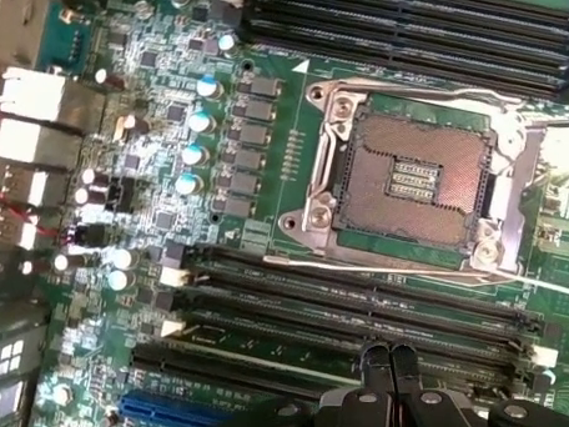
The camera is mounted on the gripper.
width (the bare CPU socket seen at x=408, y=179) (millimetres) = 59
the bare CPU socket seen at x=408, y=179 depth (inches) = 8.0
